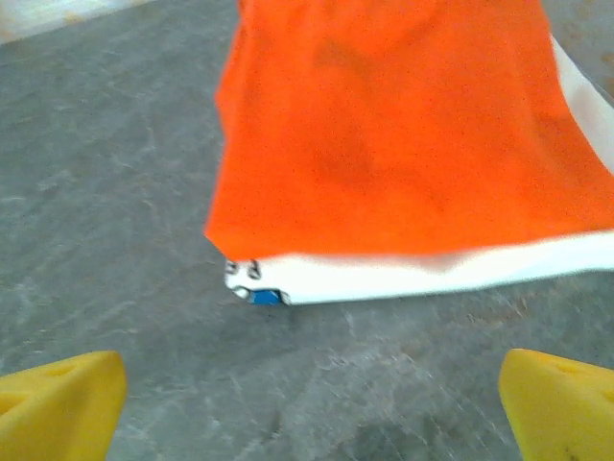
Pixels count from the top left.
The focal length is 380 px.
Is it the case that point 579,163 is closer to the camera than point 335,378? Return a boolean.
True
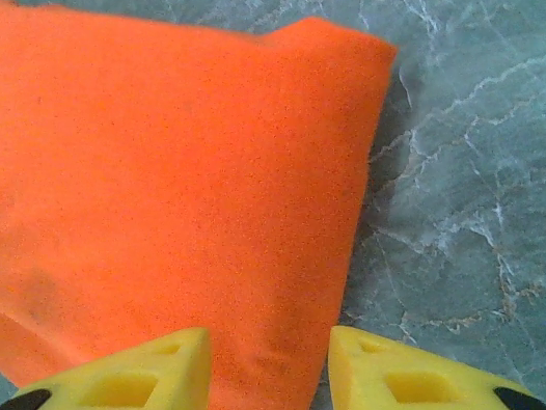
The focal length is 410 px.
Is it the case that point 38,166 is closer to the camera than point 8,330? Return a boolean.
True
